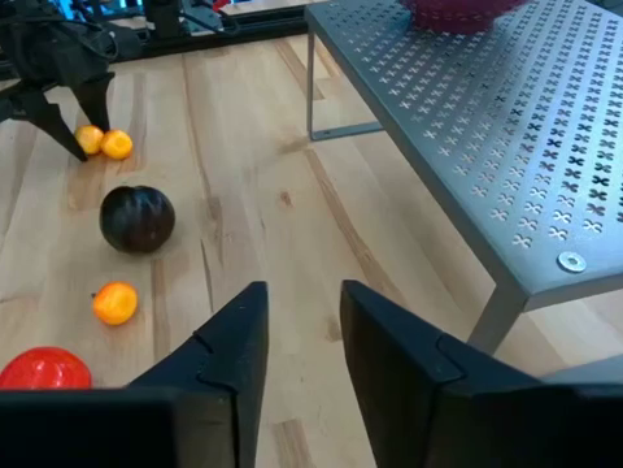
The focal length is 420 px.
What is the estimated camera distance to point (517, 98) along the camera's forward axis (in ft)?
0.865

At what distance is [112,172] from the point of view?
432 millimetres

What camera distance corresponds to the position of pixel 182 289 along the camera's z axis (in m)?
0.327

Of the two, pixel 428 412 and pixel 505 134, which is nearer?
pixel 428 412

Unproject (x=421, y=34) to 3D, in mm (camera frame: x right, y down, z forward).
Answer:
(83, -153, 331)

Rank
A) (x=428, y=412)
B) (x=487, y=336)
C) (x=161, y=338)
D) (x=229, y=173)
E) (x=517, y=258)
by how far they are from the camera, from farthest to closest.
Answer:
(x=229, y=173) → (x=161, y=338) → (x=487, y=336) → (x=517, y=258) → (x=428, y=412)

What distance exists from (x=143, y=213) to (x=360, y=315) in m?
0.272

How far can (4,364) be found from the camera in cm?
27.8

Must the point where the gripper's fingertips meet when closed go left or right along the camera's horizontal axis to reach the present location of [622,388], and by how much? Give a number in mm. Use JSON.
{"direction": "right", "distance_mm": 26}

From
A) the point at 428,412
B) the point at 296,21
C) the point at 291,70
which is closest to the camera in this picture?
the point at 428,412

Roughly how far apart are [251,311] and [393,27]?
323 millimetres

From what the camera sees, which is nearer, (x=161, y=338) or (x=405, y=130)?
(x=405, y=130)

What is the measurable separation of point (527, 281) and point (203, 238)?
0.878 feet

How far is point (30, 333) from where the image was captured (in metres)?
0.295

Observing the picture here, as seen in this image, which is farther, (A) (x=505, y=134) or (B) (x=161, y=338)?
(B) (x=161, y=338)

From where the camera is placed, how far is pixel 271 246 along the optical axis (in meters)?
0.361

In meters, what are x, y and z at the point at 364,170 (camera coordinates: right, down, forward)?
(0.052, -0.064, 0.433)

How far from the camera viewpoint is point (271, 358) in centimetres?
28.9

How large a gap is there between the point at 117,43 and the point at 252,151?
0.557ft

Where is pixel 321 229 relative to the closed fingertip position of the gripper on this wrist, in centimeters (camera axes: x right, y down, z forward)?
(0.8, -2.2, 26.5)

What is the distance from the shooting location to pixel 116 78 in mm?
582

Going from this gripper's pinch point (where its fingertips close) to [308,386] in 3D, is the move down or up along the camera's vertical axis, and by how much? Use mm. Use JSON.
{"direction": "down", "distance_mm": 82}

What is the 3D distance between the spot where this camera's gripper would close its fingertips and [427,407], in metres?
0.050

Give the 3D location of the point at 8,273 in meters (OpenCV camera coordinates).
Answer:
(-0.260, 0.034, 0.334)

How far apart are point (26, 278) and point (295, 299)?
0.227 meters

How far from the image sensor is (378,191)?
0.411 m

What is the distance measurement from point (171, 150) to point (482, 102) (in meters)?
0.326
